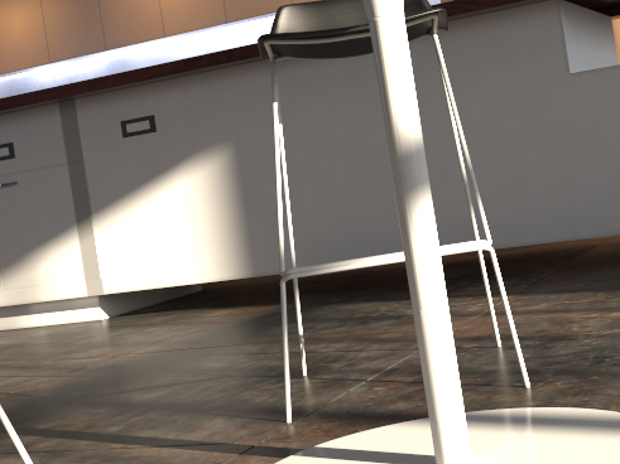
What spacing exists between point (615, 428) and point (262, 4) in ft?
19.0

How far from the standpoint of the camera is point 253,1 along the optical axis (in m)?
7.13

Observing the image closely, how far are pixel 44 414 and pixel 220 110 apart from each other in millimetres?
1898

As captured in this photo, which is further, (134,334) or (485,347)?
(134,334)

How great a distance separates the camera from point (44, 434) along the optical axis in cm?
235

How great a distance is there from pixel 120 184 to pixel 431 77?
1379 mm

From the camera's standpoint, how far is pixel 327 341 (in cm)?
304

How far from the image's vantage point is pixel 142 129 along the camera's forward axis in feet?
14.5

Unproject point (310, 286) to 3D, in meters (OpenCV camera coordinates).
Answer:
(0.00, 0.23, 4.69)

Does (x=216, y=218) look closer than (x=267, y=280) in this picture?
Yes

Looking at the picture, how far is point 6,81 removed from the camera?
8361mm

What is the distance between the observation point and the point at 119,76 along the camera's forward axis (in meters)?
4.30

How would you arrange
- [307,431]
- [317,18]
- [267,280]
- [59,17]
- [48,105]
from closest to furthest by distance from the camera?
1. [307,431]
2. [317,18]
3. [48,105]
4. [267,280]
5. [59,17]

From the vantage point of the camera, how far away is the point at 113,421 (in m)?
2.37

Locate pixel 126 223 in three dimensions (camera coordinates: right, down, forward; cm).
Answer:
(-73, -3, 450)

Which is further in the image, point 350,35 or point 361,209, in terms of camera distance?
point 361,209

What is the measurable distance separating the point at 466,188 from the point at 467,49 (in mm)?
1505

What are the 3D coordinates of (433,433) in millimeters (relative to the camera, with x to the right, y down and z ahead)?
(175, 283, 1590)

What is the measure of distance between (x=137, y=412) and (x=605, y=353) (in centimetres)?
99

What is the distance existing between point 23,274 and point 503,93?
2.20 metres

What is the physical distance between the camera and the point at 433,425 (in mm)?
1587

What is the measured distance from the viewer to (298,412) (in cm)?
215

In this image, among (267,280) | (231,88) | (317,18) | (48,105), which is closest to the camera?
(317,18)
